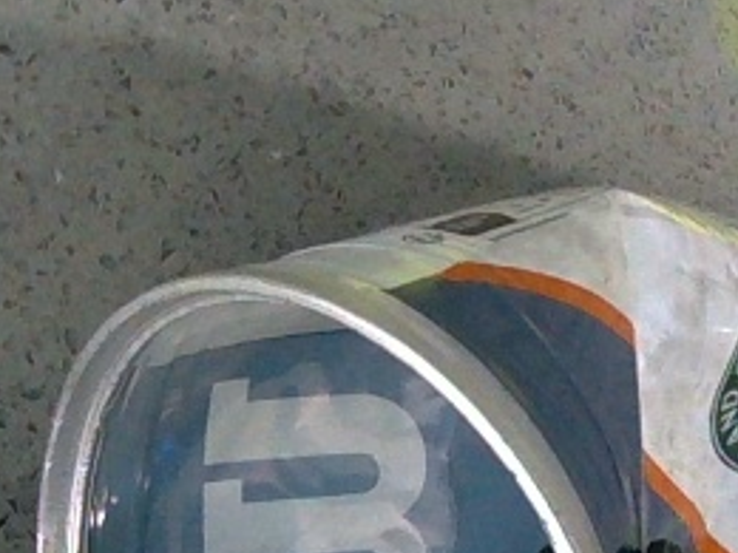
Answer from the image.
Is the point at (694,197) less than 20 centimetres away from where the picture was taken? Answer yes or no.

no

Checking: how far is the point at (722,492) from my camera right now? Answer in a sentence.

That's 12.9 centimetres.

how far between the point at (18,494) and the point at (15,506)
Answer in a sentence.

I'd say 0.2 centimetres.

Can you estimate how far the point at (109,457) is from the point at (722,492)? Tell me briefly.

Best guess: 7.6 centimetres.

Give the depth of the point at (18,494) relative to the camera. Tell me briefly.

18.3 centimetres.

